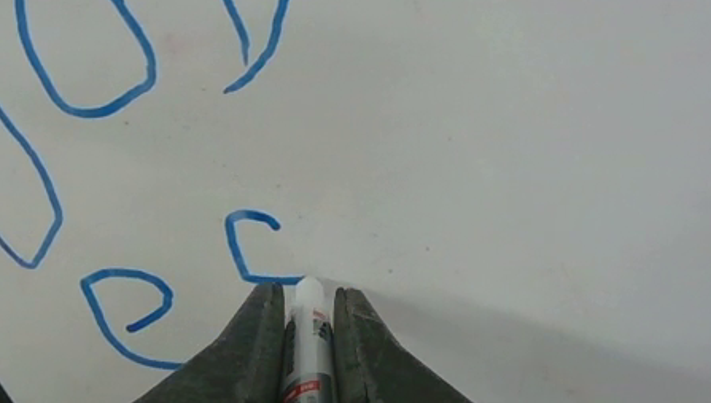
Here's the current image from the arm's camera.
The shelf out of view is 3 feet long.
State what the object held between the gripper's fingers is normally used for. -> It is normally used for writing or drawing.
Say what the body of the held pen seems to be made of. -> It seems to be made of plastic.
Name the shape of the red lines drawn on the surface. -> The lines are blue, mostly curved strokes.
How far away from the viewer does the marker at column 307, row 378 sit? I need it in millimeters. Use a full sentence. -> The marker at column 307, row 378 is at a depth of 110 mm.
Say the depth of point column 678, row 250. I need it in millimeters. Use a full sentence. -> In this image, the depth of point column 678, row 250 is roughly 179 mm.
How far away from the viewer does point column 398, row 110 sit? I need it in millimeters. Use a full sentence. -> The range from the camera to point column 398, row 110 is 172 mm.
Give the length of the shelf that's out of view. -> The shelf is 3 feet long.
